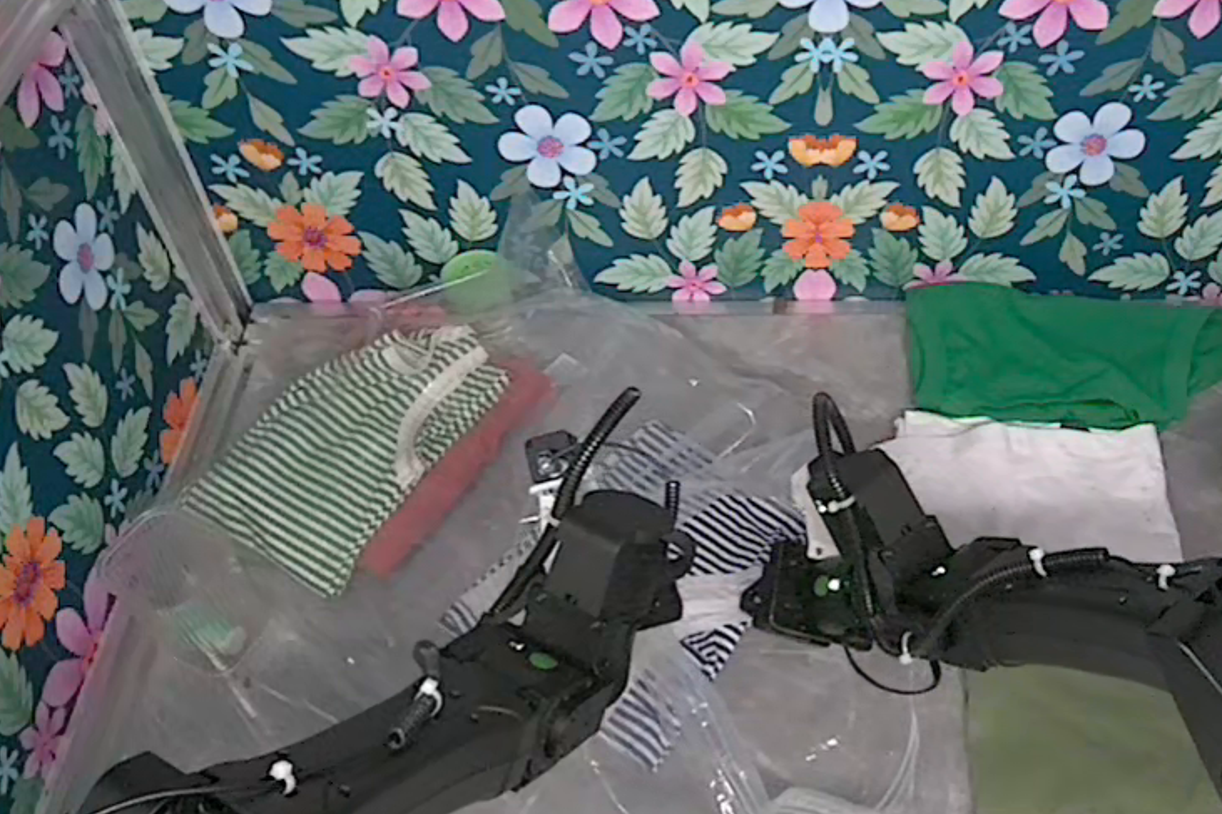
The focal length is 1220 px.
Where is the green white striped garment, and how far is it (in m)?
(308, 482), 1.039 m
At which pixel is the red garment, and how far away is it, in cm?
(473, 445), 106.2 cm
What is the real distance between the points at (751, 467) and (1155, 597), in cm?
45.6
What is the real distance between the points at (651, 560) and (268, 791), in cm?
26.5
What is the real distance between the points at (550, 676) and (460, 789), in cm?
8.6
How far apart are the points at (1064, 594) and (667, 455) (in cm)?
38.9
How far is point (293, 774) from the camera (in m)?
0.498
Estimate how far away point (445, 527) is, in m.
1.052
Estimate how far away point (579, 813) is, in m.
0.908
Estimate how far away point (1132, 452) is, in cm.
108.9
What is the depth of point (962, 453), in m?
1.081
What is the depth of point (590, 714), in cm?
67.7
